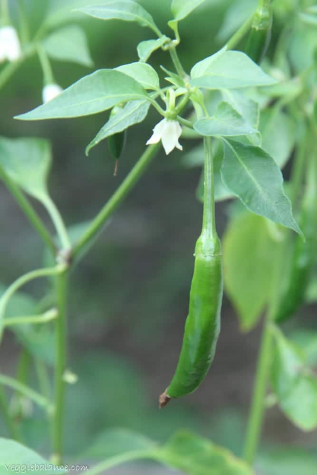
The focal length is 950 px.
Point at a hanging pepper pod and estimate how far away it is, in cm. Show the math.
Location: (116, 141)
Edge pixels: (116, 106), (116, 175)
Size in the image = 175 - 106 = 69 px
Physical size ≈ 3.2 cm
Distance from the camera = focal length × physical size / size in the image = 950 × 3.2 / 69 = 44.1 cm
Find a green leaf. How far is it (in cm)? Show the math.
Location: (90, 96)
Edge pixels: (15, 118), (137, 82)
Size in the image = √((137 - 15)² + (118 - 82)²) = 127 px
Physical size ≈ 5.1 cm
Distance from the camera = focal length × physical size / size in the image = 950 × 5.1 / 127 = 38.1 cm
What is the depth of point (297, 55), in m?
0.58
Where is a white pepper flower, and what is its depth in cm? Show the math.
Location: (167, 135)
Edge pixels: (163, 118), (170, 152)
Size in the image = √((170 - 163)² + (152 - 118)²) = 35 px
Physical size ≈ 1.4 cm
Distance from the camera = focal length × physical size / size in the image = 950 × 1.4 / 35 = 38.0 cm
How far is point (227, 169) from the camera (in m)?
0.39
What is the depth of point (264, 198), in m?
0.38
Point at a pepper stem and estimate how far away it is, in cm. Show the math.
Location: (208, 193)
Edge pixels: (207, 137), (209, 237)
Size in the image = √((209 - 207)² + (237 - 137)²) = 100 px
Physical size ≈ 4.2 cm
Distance from the camera = focal length × physical size / size in the image = 950 × 4.2 / 100 = 39.9 cm
